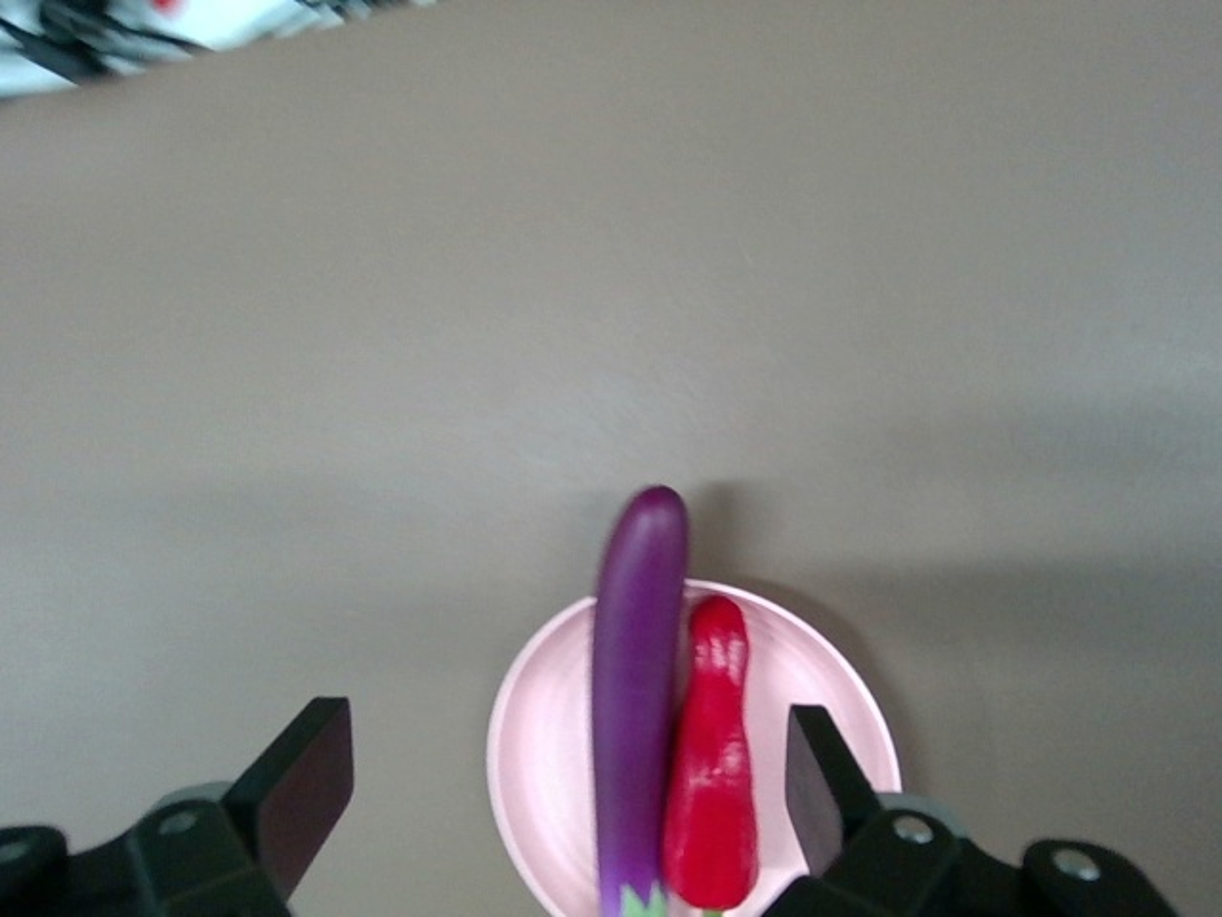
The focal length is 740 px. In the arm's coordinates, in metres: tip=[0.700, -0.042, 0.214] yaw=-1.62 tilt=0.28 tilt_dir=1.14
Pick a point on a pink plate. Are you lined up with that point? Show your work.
Pink plate: at (554, 765)
Where the gripper would land: (697, 604)
Error right in the picture ≈ -0.081 m
Error up in the picture ≈ -0.090 m
Picture right, in the arm's axes = (cos(yaw), sin(yaw)) = (cos(-1.62), sin(-1.62)) = (-0.049, -0.999)
Picture up, in the arm's axes = (-sin(yaw), cos(yaw)) = (0.999, -0.049)
Move = error right × picture right + error up × picture up = -0.081 × (-0.049, -0.999) + (-0.090) × (0.999, -0.049) = (-0.086, 0.085) m
Target = tip + move = (0.700, -0.042) + (-0.086, 0.085) = (0.614, 0.043) m
Distance to move = √((-0.086)² + 0.085²) = 0.121 m
Lined up (within 0.02 m)? 0.121 ≥ 0.02, so no
